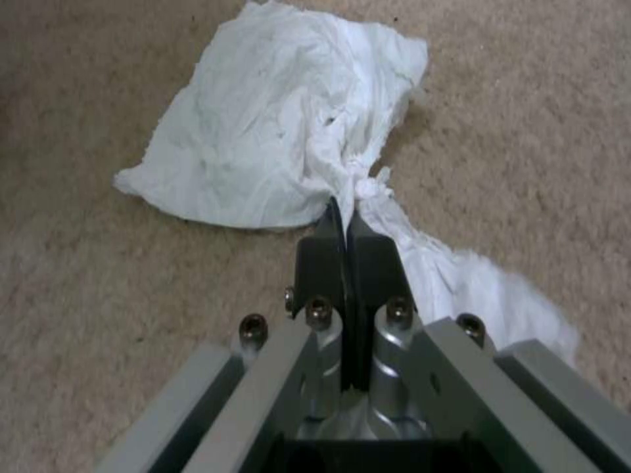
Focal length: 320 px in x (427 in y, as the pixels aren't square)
Q: Need the closer of the spot at x=116, y=142 and the spot at x=208, y=217 to the camera.
A: The spot at x=208, y=217.
Q: Tell me the distance between the white tissue at x=277, y=132 and the spot at x=325, y=22.
A: 56 mm.
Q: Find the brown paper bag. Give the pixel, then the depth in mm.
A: I'd need a view that shows the brown paper bag, and this one doesn't.
